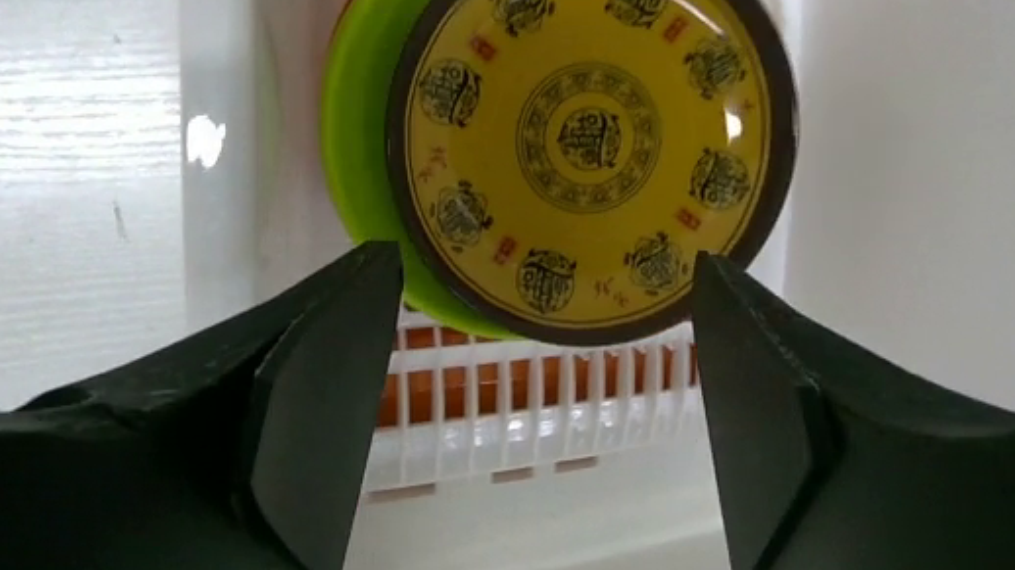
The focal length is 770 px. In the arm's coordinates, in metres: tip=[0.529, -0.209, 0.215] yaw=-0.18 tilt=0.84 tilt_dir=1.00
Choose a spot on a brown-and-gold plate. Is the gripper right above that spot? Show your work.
Brown-and-gold plate: at (592, 136)
Spot straight below the gripper: (414, 187)
Offset right in the picture: about 0.066 m
Offset up in the picture: about 0.015 m
Picture right, in the arm's axes = (cos(yaw), sin(yaw)) = (cos(-0.18), sin(-0.18)) = (0.984, -0.179)
Picture up, in the arm's axes = (-sin(yaw), cos(yaw)) = (0.179, 0.984)
Move = offset right * picture right + offset up * picture up = 0.066 * (0.984, -0.179) + 0.015 * (0.179, 0.984) = (0.068, 0.003) m
Goal = tip + move = (0.529, -0.209) + (0.068, 0.003) = (0.597, -0.206) m
Length of the move = sqrt(0.068^2 + 0.003^2) = 0.068 m
Lined up (within 0.02 m)? 0.068 >= 0.02, so no
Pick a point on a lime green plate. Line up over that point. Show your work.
Lime green plate: at (363, 151)
Spot straight below the gripper: (414, 187)
Offset right in the picture: about -0.016 m
Offset up in the picture: about 0.012 m
Picture right, in the arm's axes = (cos(yaw), sin(yaw)) = (cos(-0.18), sin(-0.18)) = (0.984, -0.179)
Picture up, in the arm's axes = (-sin(yaw), cos(yaw)) = (0.179, 0.984)
Move = offset right * picture right + offset up * picture up = -0.016 * (0.984, -0.179) + 0.012 * (0.179, 0.984) = (-0.014, 0.015) m
Goal = tip + move = (0.529, -0.209) + (-0.014, 0.015) = (0.515, -0.194) m
Length of the move = sqrt((-0.014)^2 + 0.015^2) = 0.021 m
Lined up to begin with (within 0.02 m)? 0.021 >= 0.02, so no
